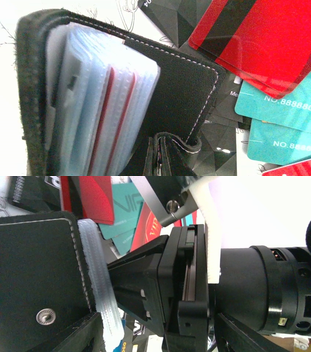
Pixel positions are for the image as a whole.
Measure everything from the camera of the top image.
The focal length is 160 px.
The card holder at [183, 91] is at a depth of 0.083m.
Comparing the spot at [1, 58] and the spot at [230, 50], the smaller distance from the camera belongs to the spot at [230, 50].
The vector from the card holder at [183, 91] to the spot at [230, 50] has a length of 0.032m.
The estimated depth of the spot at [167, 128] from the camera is 0.093m.
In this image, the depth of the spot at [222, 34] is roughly 0.078m.
